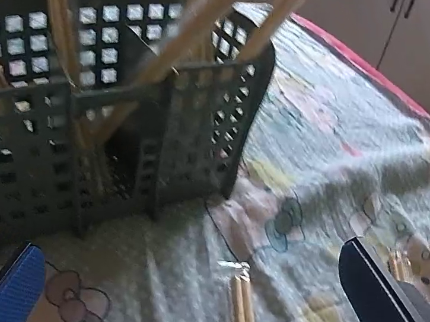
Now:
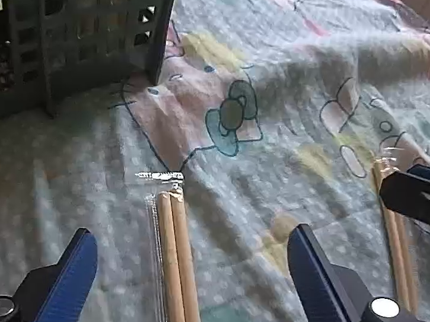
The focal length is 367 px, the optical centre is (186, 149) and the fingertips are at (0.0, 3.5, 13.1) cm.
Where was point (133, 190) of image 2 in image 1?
[215, 273]
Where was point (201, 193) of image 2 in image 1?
[261, 277]
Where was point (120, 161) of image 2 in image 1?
[206, 253]
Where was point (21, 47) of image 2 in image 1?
[142, 172]
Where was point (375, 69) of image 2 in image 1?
[396, 181]
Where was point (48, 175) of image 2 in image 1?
[156, 260]
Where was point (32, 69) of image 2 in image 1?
[147, 186]
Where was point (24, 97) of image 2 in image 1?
[137, 204]
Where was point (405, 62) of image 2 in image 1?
[423, 171]
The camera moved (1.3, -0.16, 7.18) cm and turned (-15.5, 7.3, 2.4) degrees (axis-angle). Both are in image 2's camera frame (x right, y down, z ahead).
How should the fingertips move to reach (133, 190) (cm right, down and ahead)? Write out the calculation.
Same point in image 1: (215, 273)
Lens distortion: too large to triangulate
Depth by eye ≈ 14.7 cm
Right of the camera = (x − centre x) × depth ÷ focal length = (133 − 186) × 14.7 ÷ 367 = -2.1 cm
Down from the camera = (y − centre y) × depth ÷ focal length = (190 − 149) × 14.7 ÷ 367 = 1.6 cm
Offset = (right, down, depth) − fingertips = (-2.1, 1.6, 14.7) − (0.0, 3.5, 13.1) = (-2.1, -1.9, 1.6) cm
Between the fingers? no
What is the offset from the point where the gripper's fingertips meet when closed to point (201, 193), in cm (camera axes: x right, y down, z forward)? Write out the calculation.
Same point in image 1: (261, 277)
Lens distortion: too large to triangulate
Depth by eye ≈ 15.4 cm
Right of the camera = (x − centre x) × depth ÷ focal length = (201 − 186) × 15.4 ÷ 367 = 0.6 cm
Down from the camera = (y − centre y) × depth ÷ focal length = (193 − 149) × 15.4 ÷ 367 = 1.8 cm
Offset = (right, down, depth) − fingertips = (0.6, 1.8, 15.4) − (0.0, 3.5, 13.1) = (0.6, -1.7, 2.3) cm
Between the fingers? no
